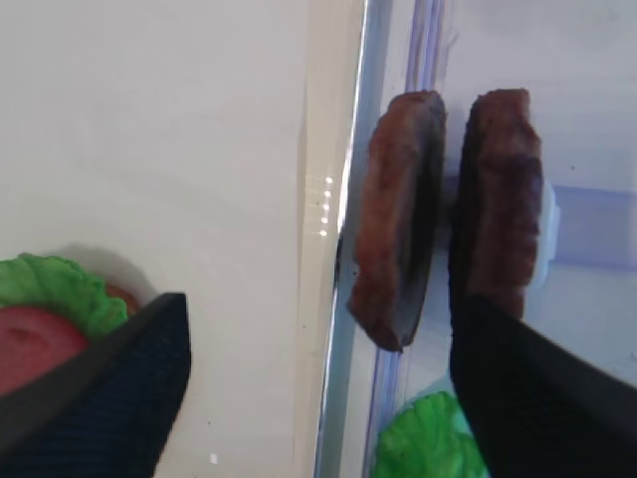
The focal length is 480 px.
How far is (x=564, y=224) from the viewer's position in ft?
0.696

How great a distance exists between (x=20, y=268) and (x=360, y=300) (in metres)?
0.184

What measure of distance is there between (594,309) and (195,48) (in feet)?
0.713

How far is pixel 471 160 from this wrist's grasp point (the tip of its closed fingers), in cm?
6.8

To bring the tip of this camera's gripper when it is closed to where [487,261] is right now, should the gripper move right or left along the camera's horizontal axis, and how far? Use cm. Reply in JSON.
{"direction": "right", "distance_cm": 4.4}

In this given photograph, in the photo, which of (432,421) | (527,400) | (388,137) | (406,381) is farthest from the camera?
(406,381)

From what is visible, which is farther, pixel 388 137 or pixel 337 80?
pixel 337 80

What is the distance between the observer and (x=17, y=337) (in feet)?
0.745

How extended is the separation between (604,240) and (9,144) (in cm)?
29.2

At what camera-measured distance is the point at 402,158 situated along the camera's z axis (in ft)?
0.448

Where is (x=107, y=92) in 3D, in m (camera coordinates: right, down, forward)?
(-0.106, -0.066, 0.244)

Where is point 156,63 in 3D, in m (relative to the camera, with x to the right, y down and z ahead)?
(-0.080, -0.078, 0.238)

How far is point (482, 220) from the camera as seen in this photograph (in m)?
0.129

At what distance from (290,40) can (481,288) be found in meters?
0.151

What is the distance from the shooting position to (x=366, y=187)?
14.1cm

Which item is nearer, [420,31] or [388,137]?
[388,137]

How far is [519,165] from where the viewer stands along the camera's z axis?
12.6 cm

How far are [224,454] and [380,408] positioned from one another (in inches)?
3.33

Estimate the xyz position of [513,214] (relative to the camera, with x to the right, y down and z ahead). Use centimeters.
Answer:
(4.9, -0.2, 12.5)

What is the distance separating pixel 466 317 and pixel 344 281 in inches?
4.85

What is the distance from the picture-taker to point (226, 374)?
0.806 ft

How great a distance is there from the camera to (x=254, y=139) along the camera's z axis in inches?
9.18

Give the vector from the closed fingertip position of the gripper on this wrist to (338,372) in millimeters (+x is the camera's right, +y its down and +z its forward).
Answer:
(9, 47, 113)

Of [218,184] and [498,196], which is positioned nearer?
[498,196]

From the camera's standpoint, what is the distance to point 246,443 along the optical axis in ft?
0.810

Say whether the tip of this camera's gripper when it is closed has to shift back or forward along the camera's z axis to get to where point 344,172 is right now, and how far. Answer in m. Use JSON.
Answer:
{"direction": "forward", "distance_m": 0.103}

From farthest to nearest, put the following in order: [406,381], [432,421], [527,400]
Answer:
[406,381] > [432,421] > [527,400]
